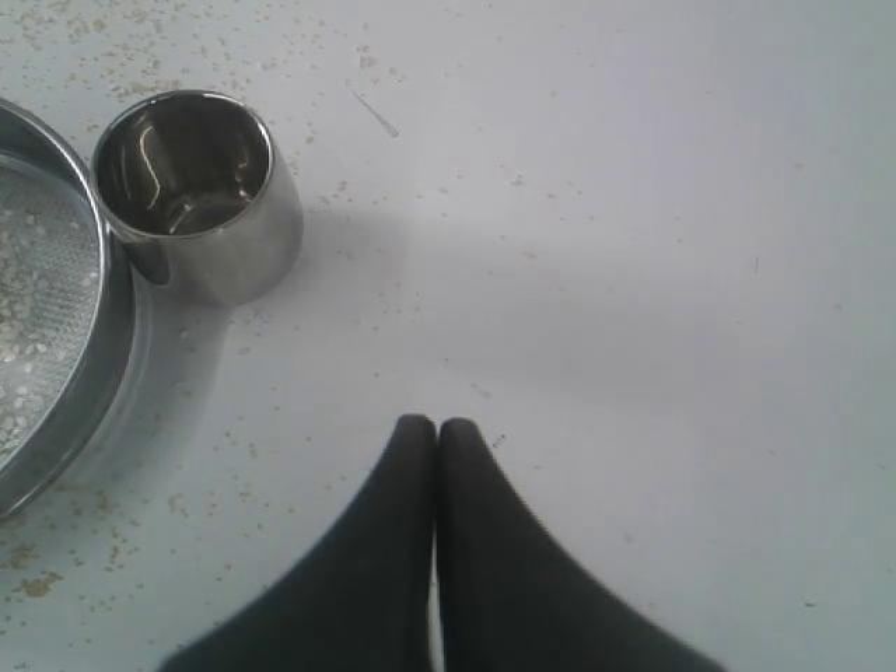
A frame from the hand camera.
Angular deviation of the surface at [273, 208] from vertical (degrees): 3
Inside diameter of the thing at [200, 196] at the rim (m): 0.067
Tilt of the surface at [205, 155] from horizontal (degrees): 84
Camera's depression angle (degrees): 67
